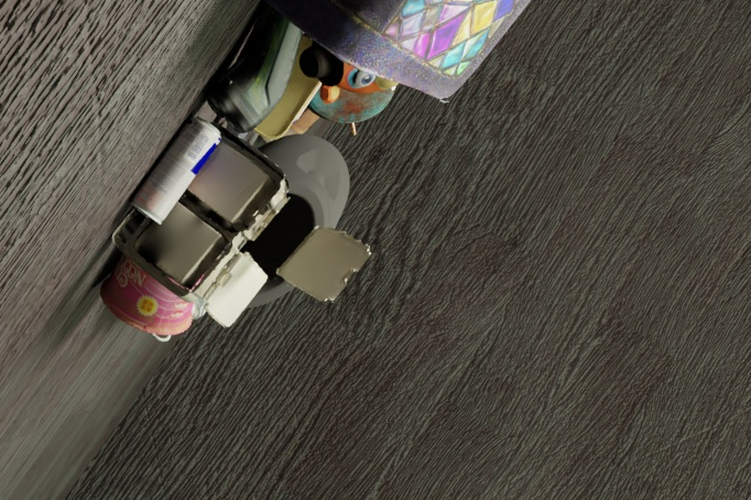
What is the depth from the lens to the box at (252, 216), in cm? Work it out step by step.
Edges: (113, 247), (369, 247)
Physical size across the view: about 22.8 cm
Size in pixels = 369 - 113 = 256 px
Focal length: about 1010 px
Distance from the camera = focal length * physical size / size in pixels = 1010 * 22.8 / 256 = 90.0 cm
